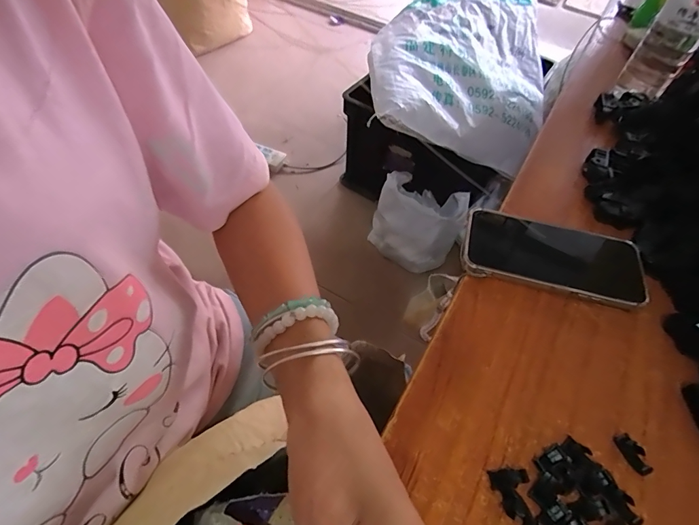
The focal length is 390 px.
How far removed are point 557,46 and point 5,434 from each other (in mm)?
2462

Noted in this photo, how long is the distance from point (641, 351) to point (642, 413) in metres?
0.057

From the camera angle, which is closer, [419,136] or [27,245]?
[27,245]

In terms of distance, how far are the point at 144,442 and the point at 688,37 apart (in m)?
0.699

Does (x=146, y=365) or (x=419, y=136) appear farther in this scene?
(x=419, y=136)

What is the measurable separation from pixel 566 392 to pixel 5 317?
345 millimetres

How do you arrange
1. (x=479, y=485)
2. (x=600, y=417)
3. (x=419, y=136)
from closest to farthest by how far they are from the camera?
(x=479, y=485) → (x=600, y=417) → (x=419, y=136)

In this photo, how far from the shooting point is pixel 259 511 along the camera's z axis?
0.318m

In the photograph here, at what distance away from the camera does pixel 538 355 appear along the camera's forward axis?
31.9 centimetres

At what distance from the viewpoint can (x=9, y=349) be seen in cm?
15.1

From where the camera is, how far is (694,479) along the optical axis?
0.272 m

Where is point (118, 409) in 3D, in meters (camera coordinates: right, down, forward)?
(-0.132, 0.084, 0.228)

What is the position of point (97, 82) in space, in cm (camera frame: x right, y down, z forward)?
(-11.1, -7.9, 17.6)

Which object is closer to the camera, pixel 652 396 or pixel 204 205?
pixel 204 205

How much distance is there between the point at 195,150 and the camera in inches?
9.60

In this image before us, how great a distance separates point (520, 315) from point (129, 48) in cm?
32.8

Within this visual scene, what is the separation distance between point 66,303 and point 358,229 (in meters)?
1.065

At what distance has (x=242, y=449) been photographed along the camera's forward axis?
0.289m

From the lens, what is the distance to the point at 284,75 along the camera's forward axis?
2075 millimetres

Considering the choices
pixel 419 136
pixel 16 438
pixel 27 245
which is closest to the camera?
pixel 27 245

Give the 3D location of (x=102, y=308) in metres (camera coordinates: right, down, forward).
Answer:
(-0.110, 0.020, 0.179)

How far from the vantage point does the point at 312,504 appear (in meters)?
0.158

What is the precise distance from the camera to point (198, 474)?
267mm
